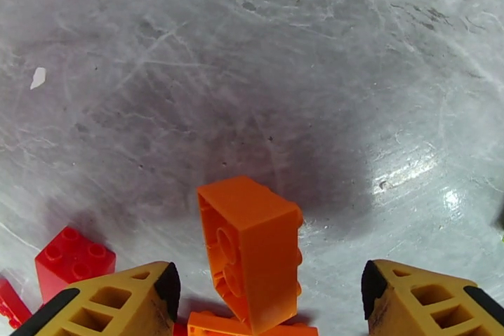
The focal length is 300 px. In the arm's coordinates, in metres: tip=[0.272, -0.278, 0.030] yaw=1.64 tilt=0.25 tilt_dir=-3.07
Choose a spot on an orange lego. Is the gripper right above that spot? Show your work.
Orange lego: at (250, 224)
Where the gripper would land: (279, 275)
Offset right in the picture ~ -0.008 m
Offset up in the picture ~ 0.028 m
Picture right, in the arm's axes = (cos(yaw), sin(yaw)) = (cos(1.64), sin(1.64)) = (-0.069, 0.998)
Picture up, in the arm's axes = (-sin(yaw), cos(yaw)) = (-0.998, -0.069)
Move = offset right * picture right + offset up * picture up = -0.008 * (-0.069, 0.998) + 0.028 * (-0.998, -0.069) = (-0.027, -0.010) m
Goal = tip + move = (0.272, -0.278) + (-0.027, -0.010) = (0.245, -0.288) m
Distance to move = sqrt((-0.027)**2 + (-0.010)**2) = 0.029 m
Lined up (within 0.02 m)? 0.029 >= 0.02, so no
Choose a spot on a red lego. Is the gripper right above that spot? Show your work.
Red lego: at (71, 259)
Where the gripper would land: (279, 275)
Offset right in the picture ~ -0.092 m
Offset up in the picture ~ -0.010 m (measured in the arm's xy plane; from this camera angle, the point appears above the landing spot)
Picture right, in the arm's axes = (cos(yaw), sin(yaw)) = (cos(1.64), sin(1.64)) = (-0.069, 0.998)
Picture up, in the arm's axes = (-sin(yaw), cos(yaw)) = (-0.998, -0.069)
Move = offset right * picture right + offset up * picture up = -0.092 * (-0.069, 0.998) + (-0.010) * (-0.998, -0.069) = (0.016, -0.091) m
Goal = tip + move = (0.272, -0.278) + (0.016, -0.091) = (0.288, -0.369) m
Distance to move = sqrt(0.016**2 + (-0.091)**2) = 0.092 m
Lined up (within 0.02 m)? 0.092 >= 0.02, so no
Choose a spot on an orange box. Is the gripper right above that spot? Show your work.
Orange box: at (203, 323)
Where the gripper would land: (279, 275)
Offset right in the picture ~ -0.034 m
Offset up in the picture ~ -0.046 m
Picture right, in the arm's axes = (cos(yaw), sin(yaw)) = (cos(1.64), sin(1.64)) = (-0.069, 0.998)
Picture up, in the arm's axes = (-sin(yaw), cos(yaw)) = (-0.998, -0.069)
Move = offset right * picture right + offset up * picture up = -0.034 * (-0.069, 0.998) + (-0.046) * (-0.998, -0.069) = (0.048, -0.031) m
Goal = tip + move = (0.272, -0.278) + (0.048, -0.031) = (0.320, -0.309) m
Distance to move = sqrt(0.048**2 + (-0.031)**2) = 0.057 m
Lined up (within 0.02 m)? 0.057 >= 0.02, so no
